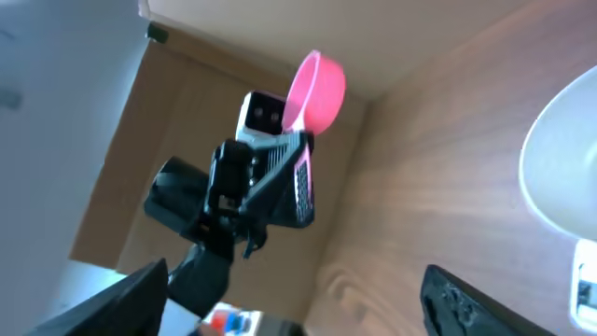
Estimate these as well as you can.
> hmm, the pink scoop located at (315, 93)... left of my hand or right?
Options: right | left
right
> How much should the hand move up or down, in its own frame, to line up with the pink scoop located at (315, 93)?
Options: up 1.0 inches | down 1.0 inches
up 1.0 inches
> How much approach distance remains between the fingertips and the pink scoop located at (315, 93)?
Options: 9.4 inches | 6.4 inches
6.4 inches
